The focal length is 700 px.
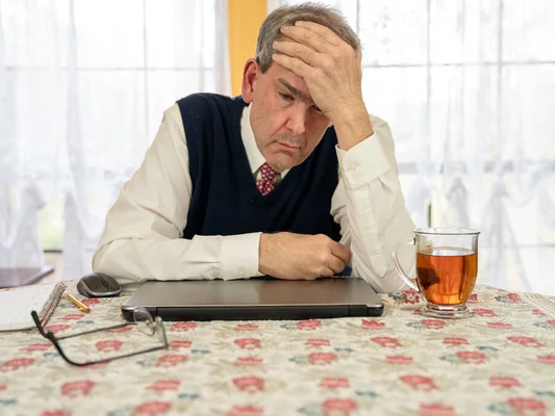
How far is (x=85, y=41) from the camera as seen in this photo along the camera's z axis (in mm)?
2987

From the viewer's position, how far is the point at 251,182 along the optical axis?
1744mm

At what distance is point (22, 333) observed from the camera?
93 centimetres

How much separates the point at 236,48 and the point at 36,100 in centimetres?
87

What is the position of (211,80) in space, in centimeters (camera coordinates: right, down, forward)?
(-28, -54, 298)

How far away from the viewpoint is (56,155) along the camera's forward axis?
2998 mm

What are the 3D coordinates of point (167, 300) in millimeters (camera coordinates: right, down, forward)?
(-166, 139, 1060)

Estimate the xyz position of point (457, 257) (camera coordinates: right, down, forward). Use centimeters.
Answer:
(27, 7, 104)

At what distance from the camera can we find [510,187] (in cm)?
302

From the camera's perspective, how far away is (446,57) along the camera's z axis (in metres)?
2.96

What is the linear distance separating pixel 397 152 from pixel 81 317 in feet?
7.09

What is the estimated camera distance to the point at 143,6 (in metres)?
2.96

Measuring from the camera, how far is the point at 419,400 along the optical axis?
0.65 m

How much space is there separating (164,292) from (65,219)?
6.66 ft

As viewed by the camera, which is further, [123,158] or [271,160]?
[123,158]

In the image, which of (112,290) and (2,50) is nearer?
(112,290)

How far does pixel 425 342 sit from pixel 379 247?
0.54m

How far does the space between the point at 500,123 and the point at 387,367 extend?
2419 mm

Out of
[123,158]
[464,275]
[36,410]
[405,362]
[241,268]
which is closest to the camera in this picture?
[36,410]

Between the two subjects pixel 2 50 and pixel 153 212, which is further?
pixel 2 50

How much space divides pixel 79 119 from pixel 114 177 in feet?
0.93

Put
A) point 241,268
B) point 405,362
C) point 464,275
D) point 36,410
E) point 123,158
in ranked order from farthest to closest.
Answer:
point 123,158 → point 241,268 → point 464,275 → point 405,362 → point 36,410

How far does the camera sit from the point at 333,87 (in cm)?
143
